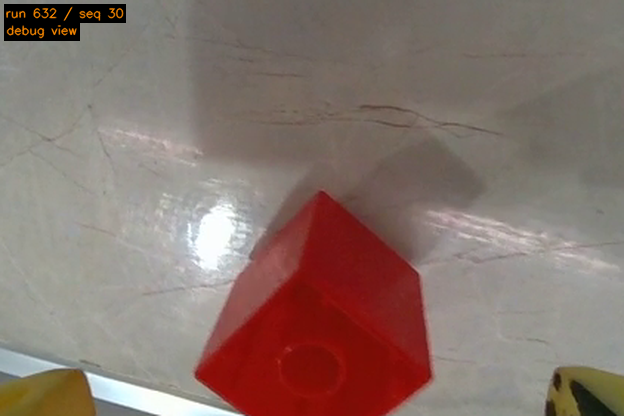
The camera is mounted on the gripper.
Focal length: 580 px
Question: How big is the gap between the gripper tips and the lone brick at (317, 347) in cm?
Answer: I'd put it at 1.1 centimetres.

